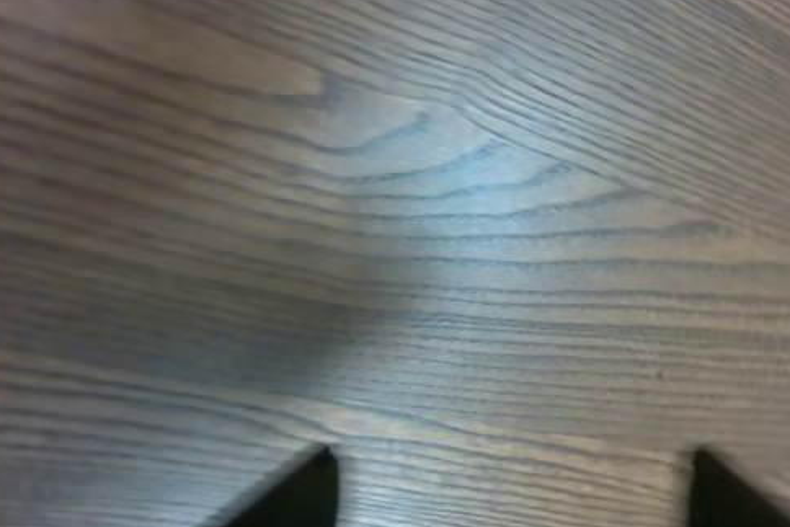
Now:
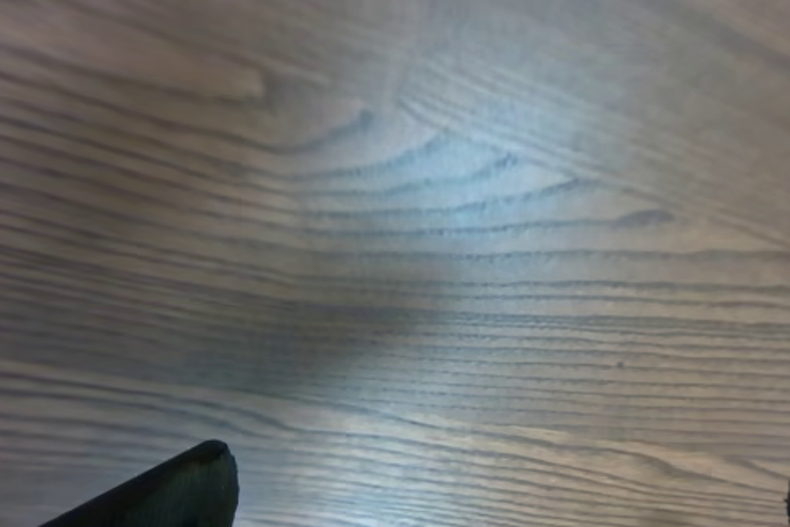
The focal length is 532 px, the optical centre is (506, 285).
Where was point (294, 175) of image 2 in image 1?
[349, 177]
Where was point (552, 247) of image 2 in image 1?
[599, 255]
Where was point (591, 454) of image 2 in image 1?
[627, 463]
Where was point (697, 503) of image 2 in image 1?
hidden
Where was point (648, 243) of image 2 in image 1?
[693, 254]
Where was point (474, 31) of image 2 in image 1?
[533, 35]
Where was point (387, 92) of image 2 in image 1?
[445, 94]
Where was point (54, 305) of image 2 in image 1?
[105, 304]
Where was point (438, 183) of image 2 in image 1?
[490, 188]
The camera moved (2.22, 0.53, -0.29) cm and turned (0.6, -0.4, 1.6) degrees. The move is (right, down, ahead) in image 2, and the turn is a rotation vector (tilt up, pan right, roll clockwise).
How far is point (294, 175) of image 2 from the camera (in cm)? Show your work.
Match in image 1: (349, 177)
Lens distortion: small
With the camera's turn undone = (349, 177) rotated by (-0.6, 0.4, -1.6) degrees = (350, 187)
Disparity in x = 350 − 294 = 56 px
Pixels from centre = 350 − 506 = -156 px
Depth = (focal length × move right − pixels from centre × move ahead) ÷ disparity = (532 × 2.22 − (-156) × (-0.29)) ÷ 56 = (1181.04 − 45.24) ÷ 56 = 1135.8 ÷ 56 = 20.3 cm
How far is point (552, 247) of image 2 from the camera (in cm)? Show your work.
Match in image 1: (599, 255)
Lens distortion: small
With the camera's turn undone = (599, 255) rotated by (-0.6, 0.4, -1.6) degrees = (602, 258)
Disparity in x = 602 − 552 = 50 px
Pixels from centre = 602 − 506 = 96 px
Depth = (focal length × move right − pixels from centre × move ahead) ÷ disparity = (532 × 2.22 − 96 × (-0.29)) ÷ 50 = (1181.04 − (-27.84)) ÷ 50 = 1208.88 ÷ 50 = 24.2 cm
